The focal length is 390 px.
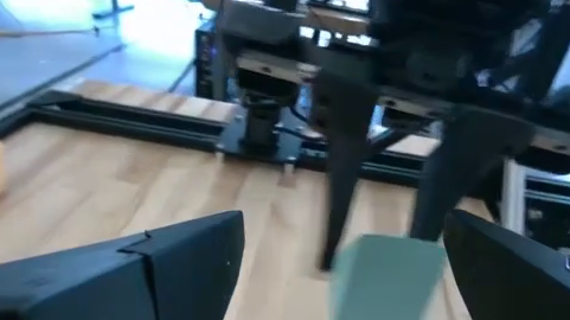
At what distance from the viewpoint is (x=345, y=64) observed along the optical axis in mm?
160

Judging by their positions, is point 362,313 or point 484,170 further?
point 484,170

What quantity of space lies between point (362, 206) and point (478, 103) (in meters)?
0.38

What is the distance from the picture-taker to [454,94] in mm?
164

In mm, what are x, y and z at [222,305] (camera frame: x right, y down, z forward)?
(-14, 33, 89)

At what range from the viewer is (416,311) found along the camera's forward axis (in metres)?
0.13

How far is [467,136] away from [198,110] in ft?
2.06

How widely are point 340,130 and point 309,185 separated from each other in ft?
1.34

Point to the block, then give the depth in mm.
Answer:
[388, 282], 127 mm

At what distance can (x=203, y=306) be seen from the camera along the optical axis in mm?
78

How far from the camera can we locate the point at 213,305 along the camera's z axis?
0.08m

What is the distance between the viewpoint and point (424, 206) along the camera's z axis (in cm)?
16.3

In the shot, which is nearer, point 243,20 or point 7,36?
point 243,20

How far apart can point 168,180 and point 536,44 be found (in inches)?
20.15

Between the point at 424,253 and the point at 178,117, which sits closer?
the point at 424,253

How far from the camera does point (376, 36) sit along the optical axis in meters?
0.17

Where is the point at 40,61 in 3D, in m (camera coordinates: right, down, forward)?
(-1.775, -0.721, 2.901)

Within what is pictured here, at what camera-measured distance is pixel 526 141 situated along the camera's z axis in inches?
5.83
